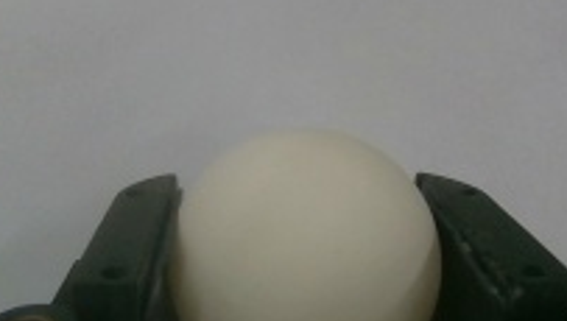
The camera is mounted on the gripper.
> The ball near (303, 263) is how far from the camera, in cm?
6.7
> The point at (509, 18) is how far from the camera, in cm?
19.8
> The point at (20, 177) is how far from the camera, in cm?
13.8
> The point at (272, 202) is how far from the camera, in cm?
6.9
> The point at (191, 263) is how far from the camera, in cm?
7.3
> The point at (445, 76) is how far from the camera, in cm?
17.9
